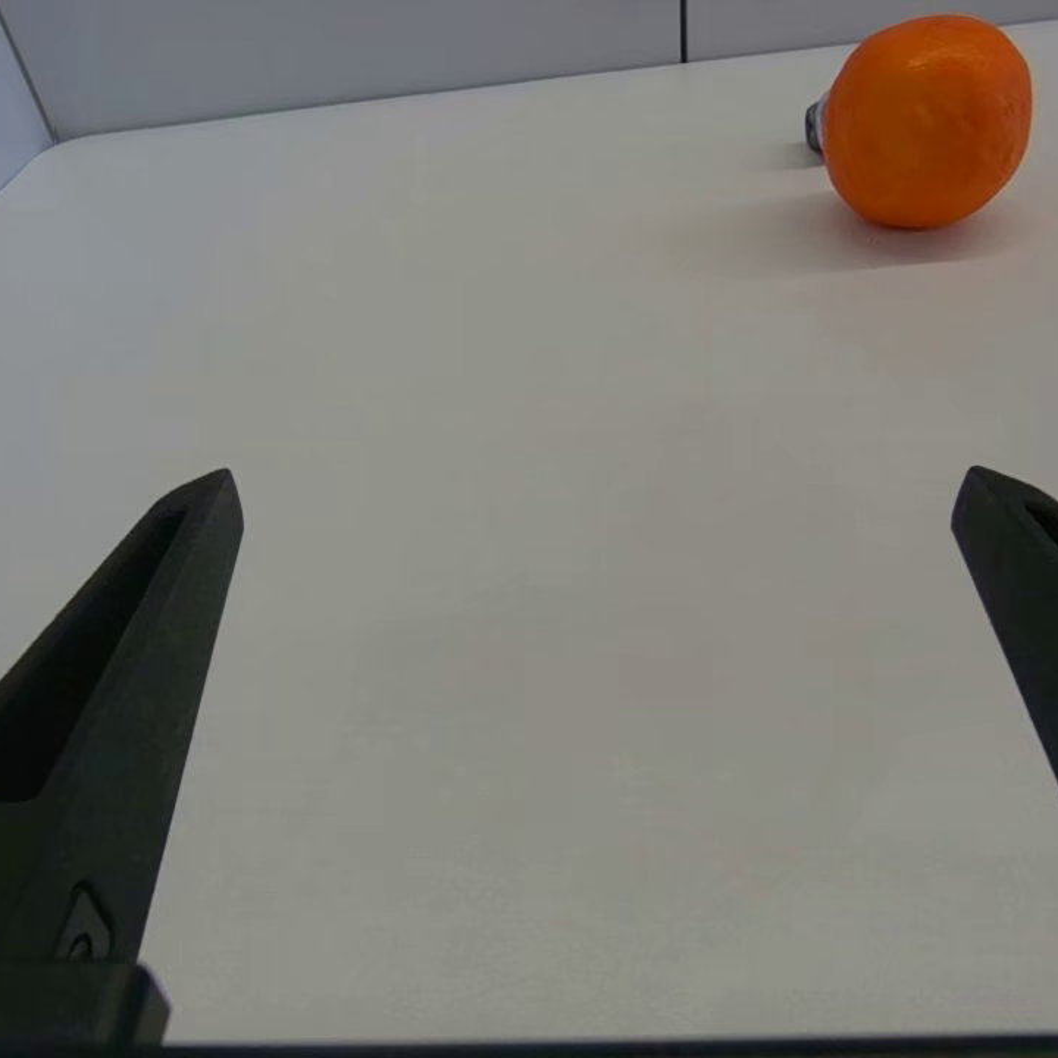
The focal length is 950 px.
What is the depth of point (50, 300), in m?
0.433
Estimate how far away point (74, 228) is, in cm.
49.9
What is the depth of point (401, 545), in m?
0.276
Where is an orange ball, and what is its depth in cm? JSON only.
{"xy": [932, 90], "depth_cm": 33.4}
